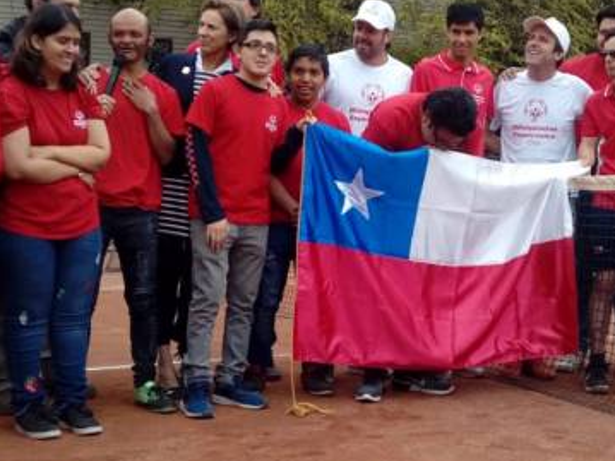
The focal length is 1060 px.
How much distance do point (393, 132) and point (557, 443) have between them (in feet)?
6.74

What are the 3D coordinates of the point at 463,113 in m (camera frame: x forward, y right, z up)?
(5.79, 0.86, 0.64)

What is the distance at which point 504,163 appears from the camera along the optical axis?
254 inches

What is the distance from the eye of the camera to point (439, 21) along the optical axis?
1774cm

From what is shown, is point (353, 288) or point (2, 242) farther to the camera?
point (353, 288)

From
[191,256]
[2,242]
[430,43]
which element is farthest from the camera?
[430,43]

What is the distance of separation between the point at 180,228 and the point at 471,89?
7.01 ft

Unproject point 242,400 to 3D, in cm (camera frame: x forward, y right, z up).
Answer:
(567, -34, -90)

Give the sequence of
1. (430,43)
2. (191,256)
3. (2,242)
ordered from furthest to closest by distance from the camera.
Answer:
(430,43) → (191,256) → (2,242)

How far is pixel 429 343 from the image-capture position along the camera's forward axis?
19.9ft

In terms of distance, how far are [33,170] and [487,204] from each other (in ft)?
8.90

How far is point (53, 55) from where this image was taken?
493 cm

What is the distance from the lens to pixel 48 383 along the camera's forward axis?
564cm

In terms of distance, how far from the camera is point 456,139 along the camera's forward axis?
5.99 m

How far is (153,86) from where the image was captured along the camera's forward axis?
560 cm

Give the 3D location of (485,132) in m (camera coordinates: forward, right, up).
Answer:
(6.91, 1.17, 0.64)

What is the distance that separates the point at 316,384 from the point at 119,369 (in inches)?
57.2

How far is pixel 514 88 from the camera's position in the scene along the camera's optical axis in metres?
6.82

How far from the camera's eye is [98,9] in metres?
20.7

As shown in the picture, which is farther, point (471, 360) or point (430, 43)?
point (430, 43)

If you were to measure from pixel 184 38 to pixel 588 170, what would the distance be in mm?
16780

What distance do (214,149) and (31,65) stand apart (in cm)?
106

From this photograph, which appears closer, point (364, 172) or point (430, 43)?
point (364, 172)
